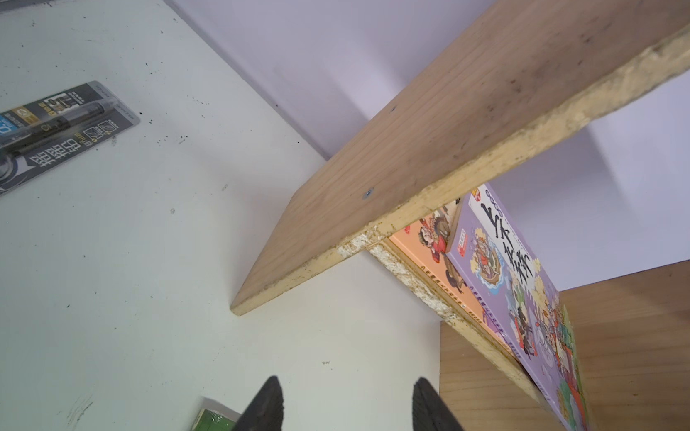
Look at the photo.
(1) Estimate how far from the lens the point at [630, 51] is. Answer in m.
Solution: Approx. 0.093 m.
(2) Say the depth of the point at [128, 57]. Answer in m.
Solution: Approx. 0.355 m.
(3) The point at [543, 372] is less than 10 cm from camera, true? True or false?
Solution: False.
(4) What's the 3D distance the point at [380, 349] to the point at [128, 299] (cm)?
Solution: Approx. 33.4 cm.
